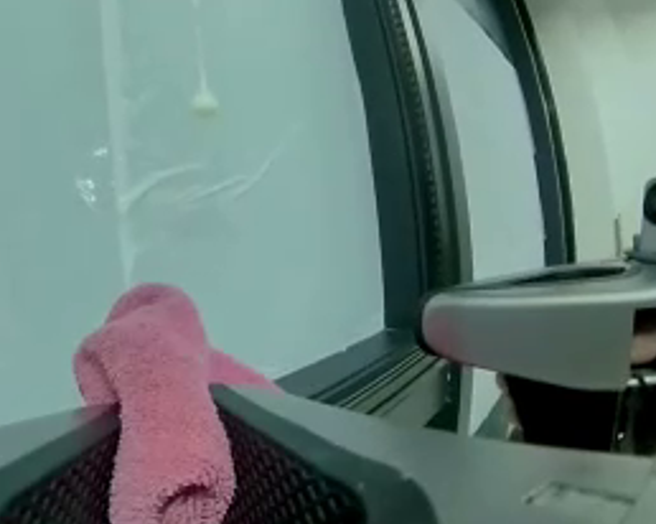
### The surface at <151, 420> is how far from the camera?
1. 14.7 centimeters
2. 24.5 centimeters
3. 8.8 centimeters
3

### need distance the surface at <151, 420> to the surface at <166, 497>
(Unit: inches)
0.7 inches

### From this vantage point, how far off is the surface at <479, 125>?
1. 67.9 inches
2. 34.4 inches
2

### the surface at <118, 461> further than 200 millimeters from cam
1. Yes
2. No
2

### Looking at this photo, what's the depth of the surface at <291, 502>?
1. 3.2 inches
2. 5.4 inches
1

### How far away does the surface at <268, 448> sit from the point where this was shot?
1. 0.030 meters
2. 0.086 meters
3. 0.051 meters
2

